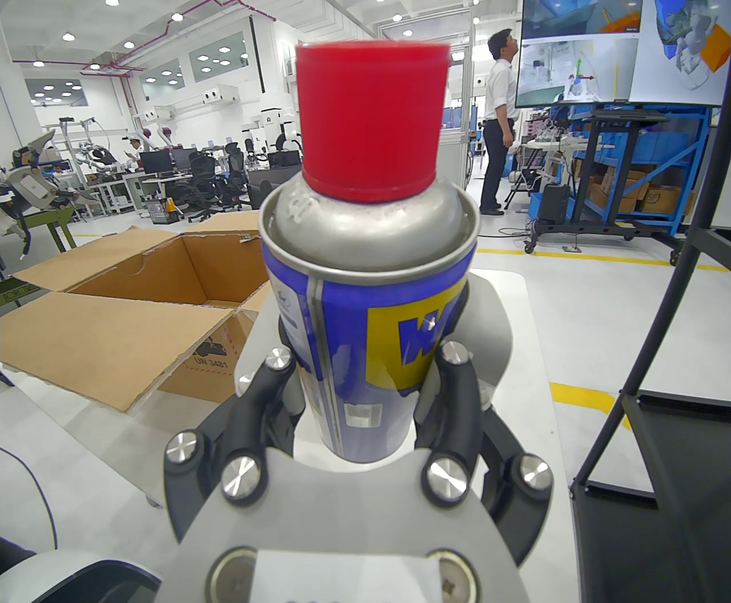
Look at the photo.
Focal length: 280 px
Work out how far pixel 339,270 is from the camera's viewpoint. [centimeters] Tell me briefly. The estimated depth of pixel 339,270 from the camera is 6.5 centimeters.
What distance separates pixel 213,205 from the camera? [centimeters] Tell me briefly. The camera sees pixel 213,205 at a depth of 433.2 centimeters.
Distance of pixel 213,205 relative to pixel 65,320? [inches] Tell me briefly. The actual distance between pixel 65,320 and pixel 213,205 is close to 186.4 inches.
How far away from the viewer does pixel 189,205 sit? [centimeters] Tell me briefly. The camera sees pixel 189,205 at a depth of 417.4 centimeters.
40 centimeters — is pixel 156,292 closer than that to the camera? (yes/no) No
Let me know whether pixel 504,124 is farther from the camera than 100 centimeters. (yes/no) Yes
